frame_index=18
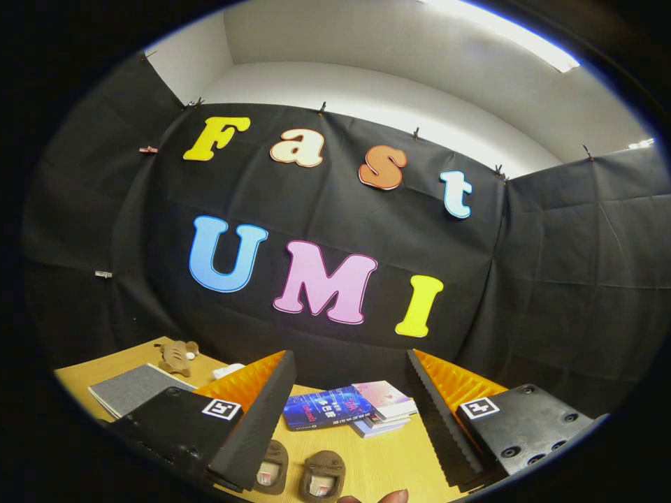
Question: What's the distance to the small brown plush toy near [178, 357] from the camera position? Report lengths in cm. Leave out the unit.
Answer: 61.1

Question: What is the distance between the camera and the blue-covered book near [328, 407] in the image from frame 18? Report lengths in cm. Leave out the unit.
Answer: 54.7

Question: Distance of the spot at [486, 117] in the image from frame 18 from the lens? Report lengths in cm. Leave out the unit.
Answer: 181.3

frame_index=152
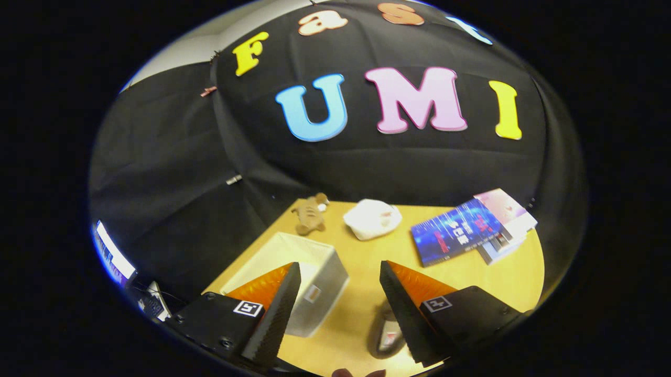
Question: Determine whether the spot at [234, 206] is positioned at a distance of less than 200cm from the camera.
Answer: yes

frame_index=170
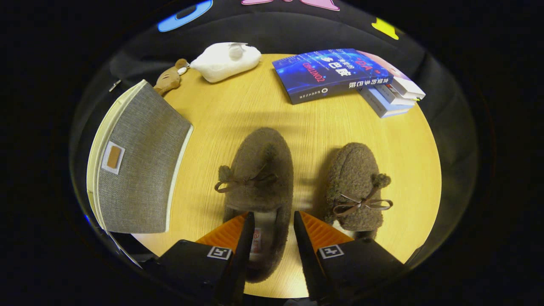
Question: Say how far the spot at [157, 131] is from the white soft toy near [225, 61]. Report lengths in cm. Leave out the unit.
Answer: 24.7

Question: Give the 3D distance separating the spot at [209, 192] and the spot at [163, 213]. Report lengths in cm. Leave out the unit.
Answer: 13.0

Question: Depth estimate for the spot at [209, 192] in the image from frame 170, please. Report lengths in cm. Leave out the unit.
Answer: 21.9

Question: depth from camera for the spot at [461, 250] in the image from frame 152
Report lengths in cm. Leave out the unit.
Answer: 36.1

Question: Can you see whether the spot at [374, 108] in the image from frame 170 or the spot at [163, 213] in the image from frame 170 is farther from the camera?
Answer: spot at [374, 108] in the image from frame 170

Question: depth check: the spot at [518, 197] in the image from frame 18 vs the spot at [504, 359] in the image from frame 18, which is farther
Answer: spot at [518, 197] in the image from frame 18

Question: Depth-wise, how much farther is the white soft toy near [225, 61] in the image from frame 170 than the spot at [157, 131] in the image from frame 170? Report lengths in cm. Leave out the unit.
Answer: 7.8

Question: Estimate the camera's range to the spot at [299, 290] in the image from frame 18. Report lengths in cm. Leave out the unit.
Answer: 90.1

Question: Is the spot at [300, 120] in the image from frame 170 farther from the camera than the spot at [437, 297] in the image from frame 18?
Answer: no

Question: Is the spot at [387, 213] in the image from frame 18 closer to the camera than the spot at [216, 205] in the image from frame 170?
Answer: no

